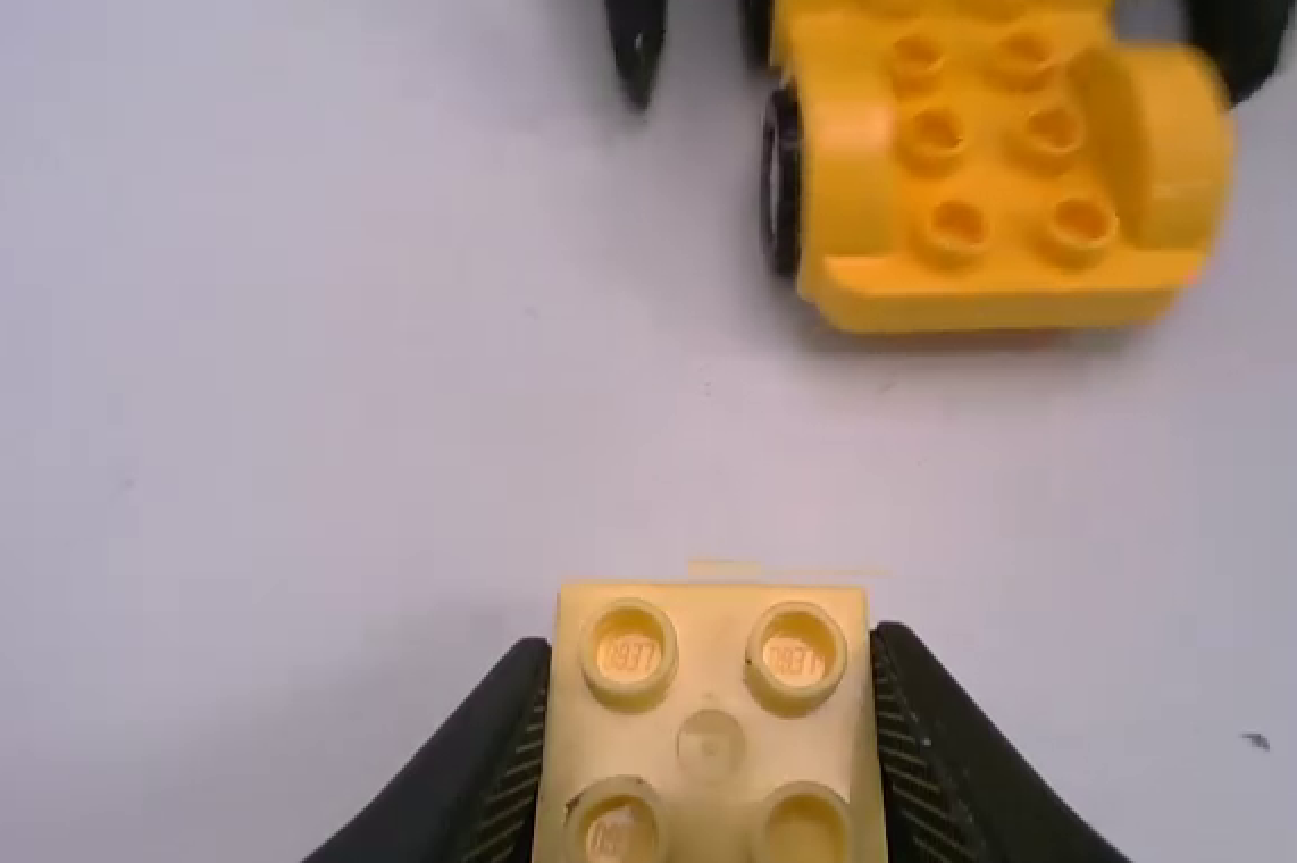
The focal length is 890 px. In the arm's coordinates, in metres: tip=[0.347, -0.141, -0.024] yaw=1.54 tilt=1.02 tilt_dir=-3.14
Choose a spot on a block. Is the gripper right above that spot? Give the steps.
Block: pixel (709, 743)
Where the gripper would land: (712, 686)
Error right in the picture ≈ 0.000 m
Error up in the picture ≈ -0.008 m
Picture right, in the arm's axes = (cos(yaw), sin(yaw)) = (cos(1.54), sin(1.54)) = (0.031, 1.000)
Picture up, in the arm's axes = (-sin(yaw), cos(yaw)) = (-1.000, 0.031)
Move = error right × picture right + error up × picture up = 0.000 × (0.031, 1.000) + (-0.008) × (-1.000, 0.031) = (0.008, 0.000) m
New position = tip + move = (0.347, -0.141) + (0.008, 0.000) = (0.355, -0.141) m
Distance to move = √(0.008² + 0.000²) = 0.008 m
Lined up (within 0.02 m)? 0.008 < 0.02, so yes
